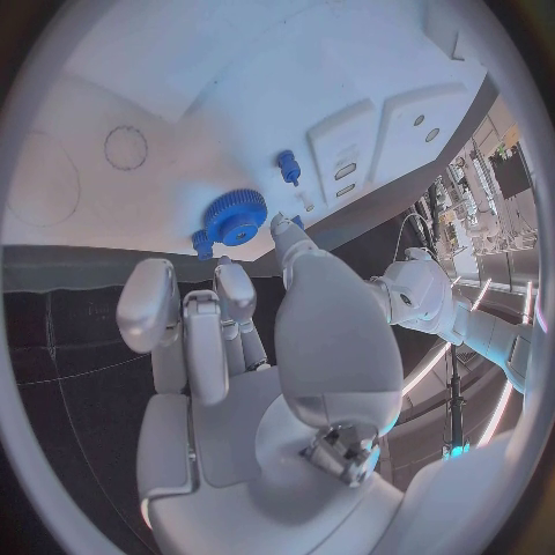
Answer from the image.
Q: I need the depth offset of the spot at pixel (283, 190) relative to the spot at pixel (320, 139), please.
a) 24 cm
b) 11 cm
c) 5 cm
d) 52 cm
A: c
Q: Estimate the distance between the camera and the spot at pixel (140, 236).
a) 7 cm
b) 10 cm
A: b
Q: Give an estimate of the distance between the spot at pixel (283, 190) and the spot at pixel (363, 132).
a) 8 cm
b) 12 cm
A: a
Q: Check whether the distance from the camera to the spot at pixel (150, 238) exceeds 5.9 cm.
a) Yes
b) No
A: a
Q: Less than 30 cm from the camera: is that where the spot at pixel (273, 202) is?
a) No
b) Yes
A: b
Q: Quick one: depth of the spot at pixel (174, 187)?
a) 4 cm
b) 9 cm
c) 6 cm
A: b
